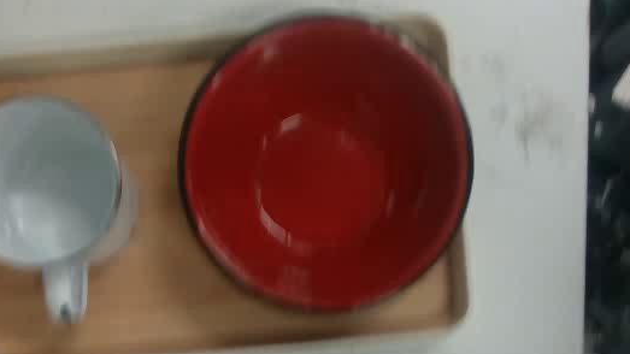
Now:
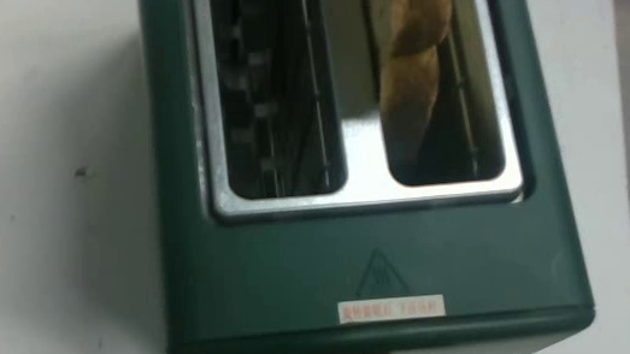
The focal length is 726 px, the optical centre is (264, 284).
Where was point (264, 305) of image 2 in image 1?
out of view
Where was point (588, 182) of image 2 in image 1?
out of view
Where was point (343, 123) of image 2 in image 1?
out of view
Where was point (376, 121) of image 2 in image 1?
out of view
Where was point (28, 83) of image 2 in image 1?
out of view
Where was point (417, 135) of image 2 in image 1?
out of view
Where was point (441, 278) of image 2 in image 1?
out of view
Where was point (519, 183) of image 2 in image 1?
out of view
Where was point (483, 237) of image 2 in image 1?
out of view
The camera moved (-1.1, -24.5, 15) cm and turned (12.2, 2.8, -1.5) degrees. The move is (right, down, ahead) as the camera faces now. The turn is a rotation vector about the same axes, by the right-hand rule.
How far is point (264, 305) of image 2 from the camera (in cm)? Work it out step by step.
In image 1: out of view, so can't triangulate
Depth by eye ≈ 20.4 cm
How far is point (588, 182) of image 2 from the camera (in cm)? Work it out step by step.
In image 1: out of view, so can't triangulate
Depth by eye ≈ 38.4 cm
